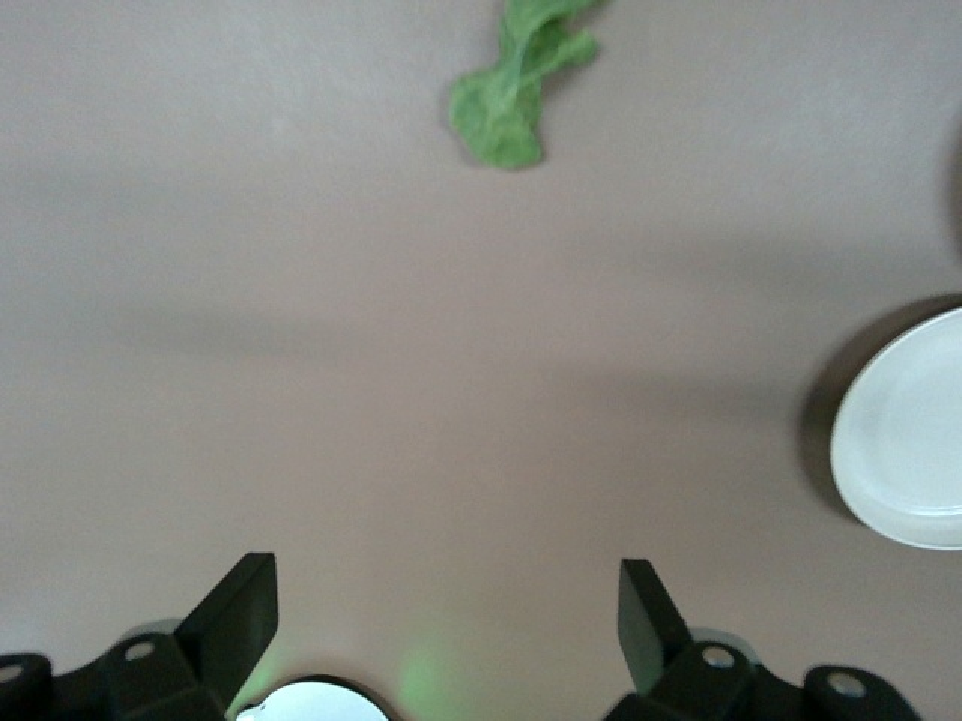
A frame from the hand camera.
Operator: Would you say the green wrinkled lettuce is less than 7.5 inches from the gripper's fingertips? Reply YES or NO.
Robot: NO
